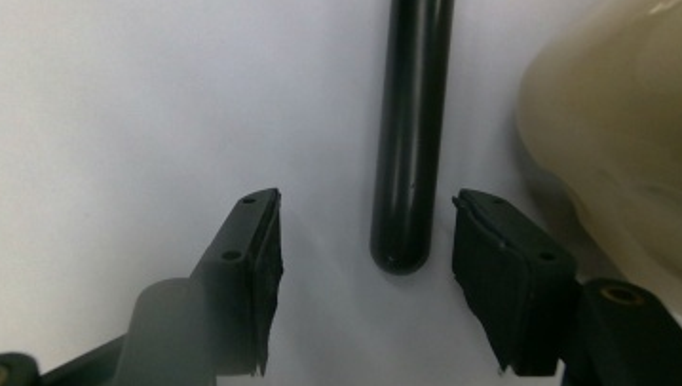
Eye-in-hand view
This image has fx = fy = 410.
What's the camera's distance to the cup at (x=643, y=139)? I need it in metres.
0.069
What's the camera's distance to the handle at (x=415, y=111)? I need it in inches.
4.2
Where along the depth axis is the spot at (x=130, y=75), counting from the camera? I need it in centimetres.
12.3
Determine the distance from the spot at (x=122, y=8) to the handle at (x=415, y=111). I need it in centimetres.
9.3
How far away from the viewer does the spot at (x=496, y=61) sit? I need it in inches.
4.7
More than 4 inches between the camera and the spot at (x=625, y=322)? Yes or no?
no
